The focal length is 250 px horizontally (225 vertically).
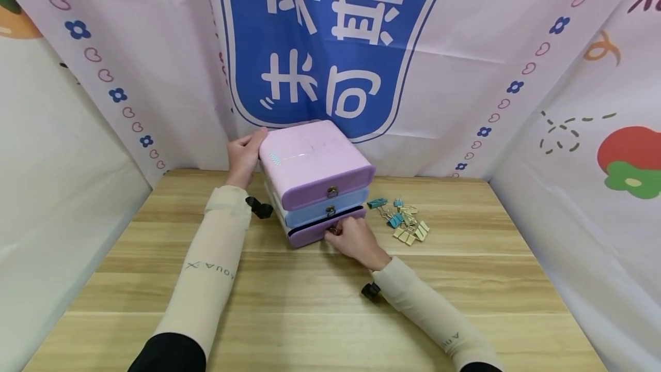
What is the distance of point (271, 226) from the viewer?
62.6 centimetres

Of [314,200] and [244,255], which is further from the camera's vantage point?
[244,255]

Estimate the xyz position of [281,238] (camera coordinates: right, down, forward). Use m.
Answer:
(-0.139, 0.141, 0.606)

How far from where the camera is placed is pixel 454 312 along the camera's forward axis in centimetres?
41.6

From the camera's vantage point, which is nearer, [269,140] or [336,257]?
[269,140]

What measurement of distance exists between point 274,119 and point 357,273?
44.7cm

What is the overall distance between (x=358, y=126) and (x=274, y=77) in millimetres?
229

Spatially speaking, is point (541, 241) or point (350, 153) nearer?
point (350, 153)

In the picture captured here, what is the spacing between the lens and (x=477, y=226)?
67.6 centimetres

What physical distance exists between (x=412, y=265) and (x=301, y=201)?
0.315 m

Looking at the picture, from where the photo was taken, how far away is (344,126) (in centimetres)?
61.5

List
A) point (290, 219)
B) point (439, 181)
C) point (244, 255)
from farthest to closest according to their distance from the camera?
point (439, 181) → point (244, 255) → point (290, 219)

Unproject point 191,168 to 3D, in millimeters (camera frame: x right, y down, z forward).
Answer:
(-456, -62, 770)

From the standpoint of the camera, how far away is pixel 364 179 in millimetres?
512

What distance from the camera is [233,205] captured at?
16.68 inches

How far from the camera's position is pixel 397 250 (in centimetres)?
60.1

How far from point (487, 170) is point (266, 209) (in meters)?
0.694

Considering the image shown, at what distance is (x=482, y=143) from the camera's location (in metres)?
0.724

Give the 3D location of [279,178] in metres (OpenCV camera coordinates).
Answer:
(-0.109, -0.016, 0.457)

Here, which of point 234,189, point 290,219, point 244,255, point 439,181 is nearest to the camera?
point 234,189

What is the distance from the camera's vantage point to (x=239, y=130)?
25.06 inches

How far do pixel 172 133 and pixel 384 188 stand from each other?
2.024 ft

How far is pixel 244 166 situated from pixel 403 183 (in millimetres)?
491
